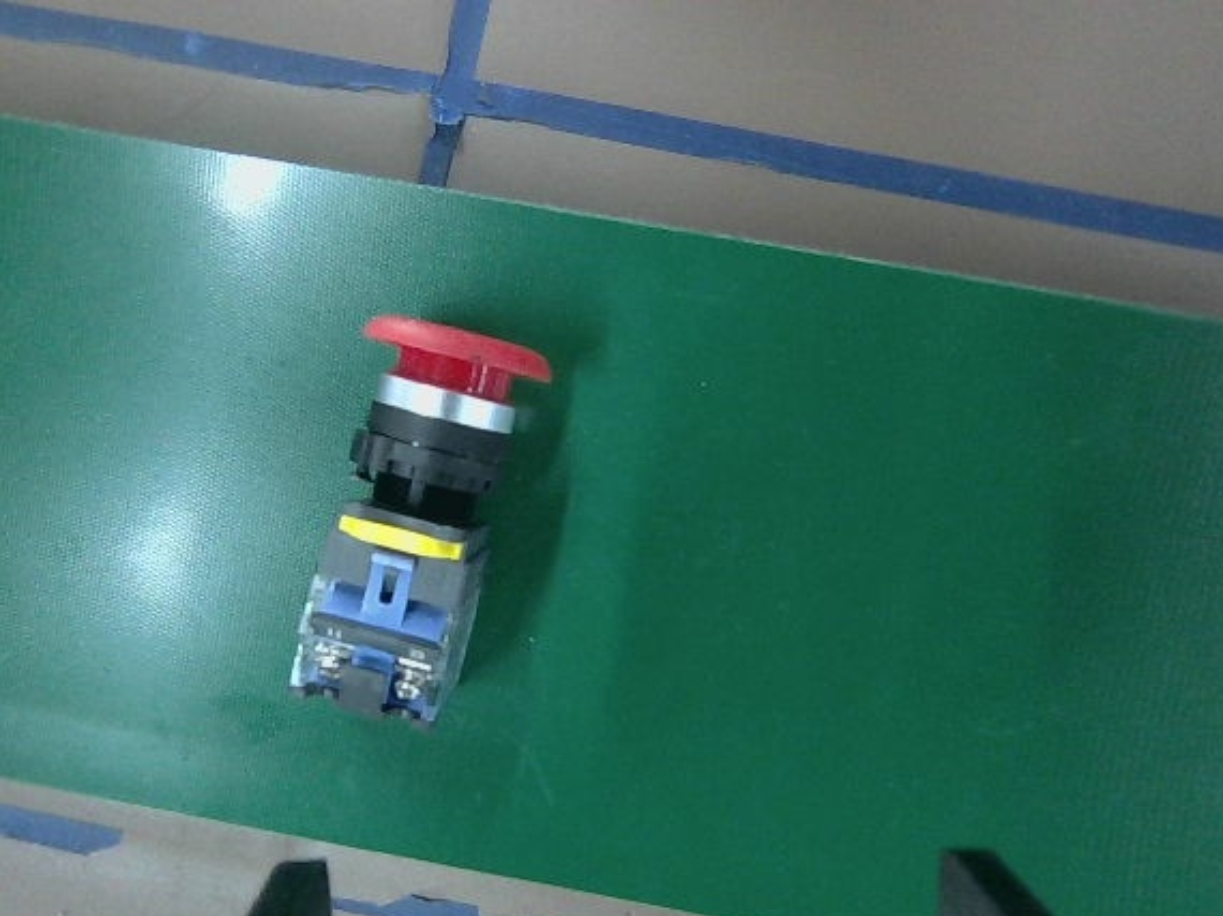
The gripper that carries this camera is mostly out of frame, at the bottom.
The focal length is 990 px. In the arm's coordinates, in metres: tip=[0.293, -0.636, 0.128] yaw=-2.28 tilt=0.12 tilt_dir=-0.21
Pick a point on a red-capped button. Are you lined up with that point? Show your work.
Red-capped button: pixel (443, 355)
Spot straight below the gripper: (626, 783)
Gap right in the image ≈ -0.035 m
Gap up in the image ≈ 0.093 m
Image right, in the arm's axes = (cos(yaw), sin(yaw)) = (cos(-2.28), sin(-2.28)) = (-0.651, -0.759)
Image up, in the arm's axes = (-sin(yaw), cos(yaw)) = (0.759, -0.651)
Move = gap right * image right + gap up * image up = -0.035 * (-0.651, -0.759) + 0.093 * (0.759, -0.651) = (0.093, -0.034) m
Target = tip + move = (0.293, -0.636) + (0.093, -0.034) = (0.386, -0.670) m
Length of the move = sqrt(0.093^2 + (-0.034)^2) = 0.099 m
Lined up (within 0.02 m)? 0.099 >= 0.02, so no
